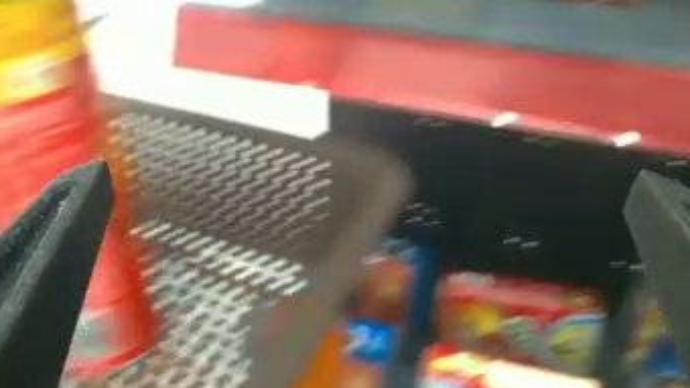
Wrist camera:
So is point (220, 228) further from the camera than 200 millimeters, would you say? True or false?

true

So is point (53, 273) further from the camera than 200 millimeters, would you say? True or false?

false

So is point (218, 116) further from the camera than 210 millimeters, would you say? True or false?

true

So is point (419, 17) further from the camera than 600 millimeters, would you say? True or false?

false

